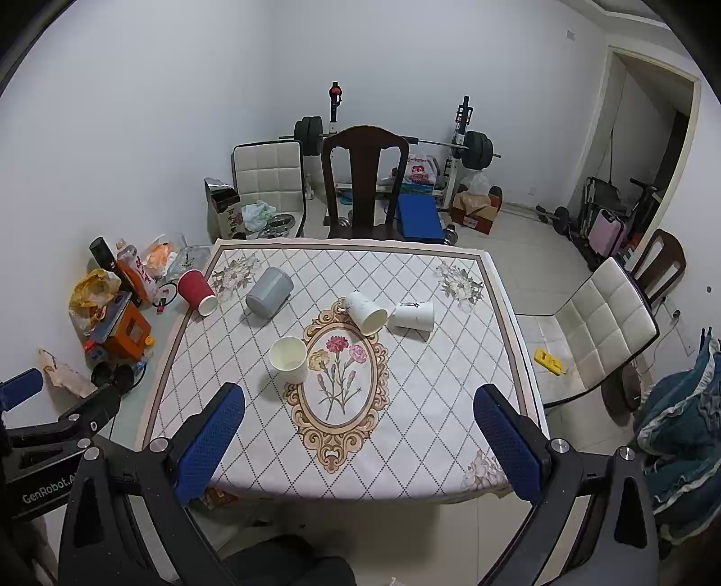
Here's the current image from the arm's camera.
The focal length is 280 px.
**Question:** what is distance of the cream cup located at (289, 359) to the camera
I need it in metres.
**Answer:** 0.537

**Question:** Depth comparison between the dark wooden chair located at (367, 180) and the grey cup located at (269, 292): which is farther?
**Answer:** dark wooden chair

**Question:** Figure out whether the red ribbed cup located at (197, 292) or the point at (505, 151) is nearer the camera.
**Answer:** red ribbed cup located at (197, 292)

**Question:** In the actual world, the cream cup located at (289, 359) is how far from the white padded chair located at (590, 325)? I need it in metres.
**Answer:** 1.130

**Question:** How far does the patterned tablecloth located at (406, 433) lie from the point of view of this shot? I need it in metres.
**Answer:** 0.493

